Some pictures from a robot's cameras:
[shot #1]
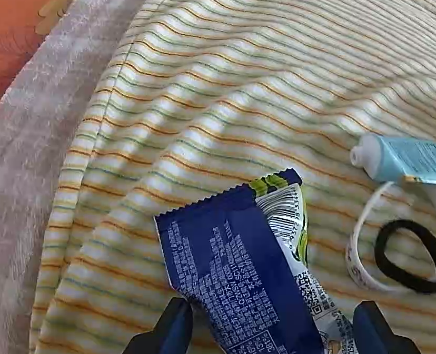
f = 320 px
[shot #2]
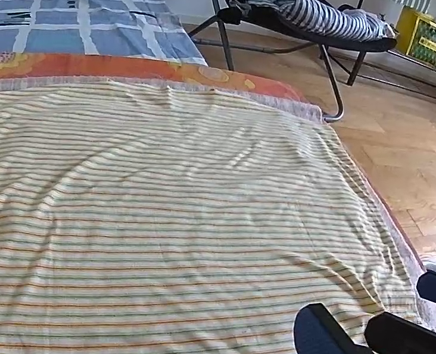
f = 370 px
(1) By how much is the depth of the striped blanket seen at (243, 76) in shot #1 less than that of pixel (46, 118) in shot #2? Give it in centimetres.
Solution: 25.2 cm
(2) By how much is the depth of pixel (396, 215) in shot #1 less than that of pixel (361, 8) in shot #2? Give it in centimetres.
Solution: 176.4 cm
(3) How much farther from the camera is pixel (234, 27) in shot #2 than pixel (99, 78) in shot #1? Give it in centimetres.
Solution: 180.0 cm
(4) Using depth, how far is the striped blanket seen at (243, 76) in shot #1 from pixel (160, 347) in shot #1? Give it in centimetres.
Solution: 14.3 cm
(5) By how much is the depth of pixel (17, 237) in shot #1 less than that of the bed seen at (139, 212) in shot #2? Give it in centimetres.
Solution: 23.1 cm
